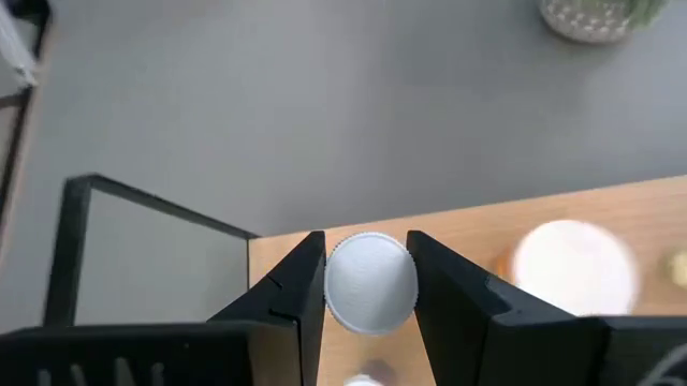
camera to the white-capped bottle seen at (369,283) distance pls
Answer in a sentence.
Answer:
It's about 87mm away.
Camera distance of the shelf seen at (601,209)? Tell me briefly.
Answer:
202mm from the camera.
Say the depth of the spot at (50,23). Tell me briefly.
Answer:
435mm from the camera.
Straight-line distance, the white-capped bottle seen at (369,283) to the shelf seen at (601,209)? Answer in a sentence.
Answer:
The distance is about 185mm.
